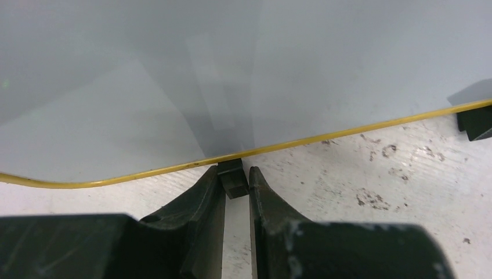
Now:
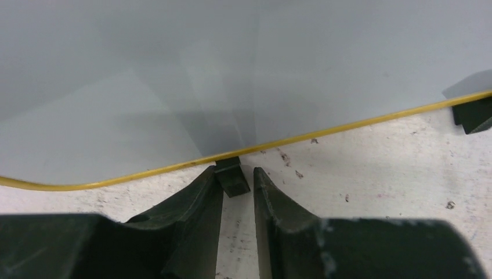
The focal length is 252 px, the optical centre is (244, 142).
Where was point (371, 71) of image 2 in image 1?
out of view
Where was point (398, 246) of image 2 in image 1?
on the gripper
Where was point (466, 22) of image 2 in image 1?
out of view
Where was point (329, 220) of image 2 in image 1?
on the gripper
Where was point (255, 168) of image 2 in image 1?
on the gripper
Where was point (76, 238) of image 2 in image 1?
on the gripper
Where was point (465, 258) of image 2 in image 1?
on the gripper
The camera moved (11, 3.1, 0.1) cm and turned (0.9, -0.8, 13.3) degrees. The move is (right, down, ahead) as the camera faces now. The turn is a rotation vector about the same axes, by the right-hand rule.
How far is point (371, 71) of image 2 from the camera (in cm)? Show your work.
In image 1: out of view, so can't triangulate
Depth by eye ~ 14.0 cm
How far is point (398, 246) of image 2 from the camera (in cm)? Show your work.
In image 1: it moves with the camera, so can't triangulate
Depth by eye ~ 3.1 cm
